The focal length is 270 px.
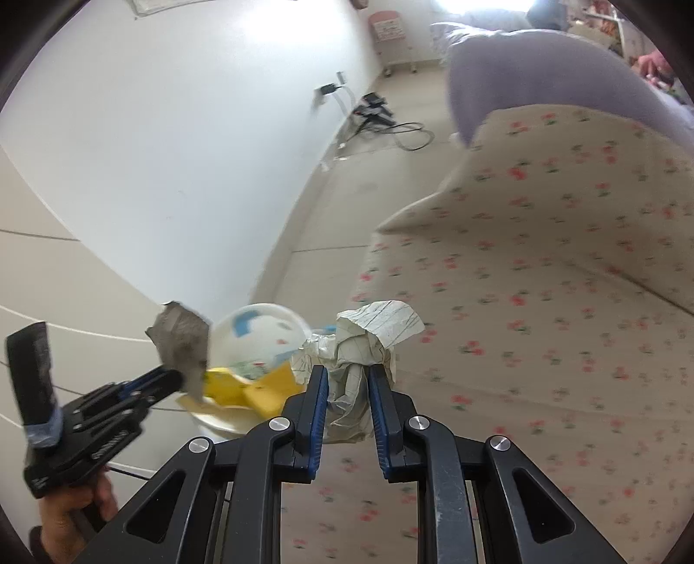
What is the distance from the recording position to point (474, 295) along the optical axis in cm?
22.2

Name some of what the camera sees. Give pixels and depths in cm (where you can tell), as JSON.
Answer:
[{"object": "purple blanket", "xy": [521, 73]}, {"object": "bin", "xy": [260, 333], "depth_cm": 36.5}, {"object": "charger", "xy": [381, 116], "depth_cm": 108.0}, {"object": "white wall", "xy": [174, 152], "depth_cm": 41.7}, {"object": "crumpled white lined paper", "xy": [373, 333]}, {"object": "floral sheet", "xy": [542, 304], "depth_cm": 19.3}]

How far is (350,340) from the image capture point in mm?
134

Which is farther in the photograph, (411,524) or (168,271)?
(168,271)

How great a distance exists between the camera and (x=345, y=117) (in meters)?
1.15

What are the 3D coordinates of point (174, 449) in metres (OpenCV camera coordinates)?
(-0.294, 0.243, 0.330)

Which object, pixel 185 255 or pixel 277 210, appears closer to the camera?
pixel 185 255

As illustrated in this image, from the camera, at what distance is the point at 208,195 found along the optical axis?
0.53 meters

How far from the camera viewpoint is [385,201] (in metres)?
0.82

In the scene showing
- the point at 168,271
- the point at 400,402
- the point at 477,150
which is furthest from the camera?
the point at 168,271

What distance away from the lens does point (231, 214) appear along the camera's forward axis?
1.985 feet

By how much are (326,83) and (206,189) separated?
0.95m

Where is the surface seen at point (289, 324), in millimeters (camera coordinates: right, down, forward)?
(-73, 23, 321)

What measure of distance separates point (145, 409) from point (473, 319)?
271 mm

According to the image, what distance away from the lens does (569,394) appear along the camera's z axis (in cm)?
14.9

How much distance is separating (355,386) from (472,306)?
0.14 meters

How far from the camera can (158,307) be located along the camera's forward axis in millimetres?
347

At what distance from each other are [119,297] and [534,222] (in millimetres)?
510
